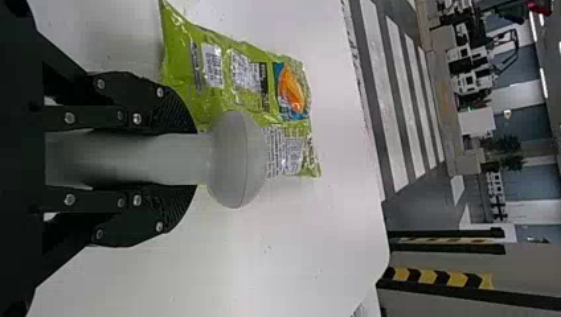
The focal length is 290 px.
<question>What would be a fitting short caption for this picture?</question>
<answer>Robot gripper above a white table</answer>
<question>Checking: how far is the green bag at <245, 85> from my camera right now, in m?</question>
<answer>Approx. 0.30 m</answer>
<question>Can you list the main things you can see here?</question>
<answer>I can see a black gripper holding a pale grey object, a green bag, a white table and yellow-and-black striped bars.</answer>
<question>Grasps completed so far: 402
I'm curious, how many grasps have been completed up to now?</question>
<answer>So far, 402 grasps have been completed.</answer>
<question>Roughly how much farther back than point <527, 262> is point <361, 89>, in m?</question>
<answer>Approx. 0.70 m</answer>
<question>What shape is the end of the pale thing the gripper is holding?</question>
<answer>Its end is rounded and bulbous, like a knob.</answer>
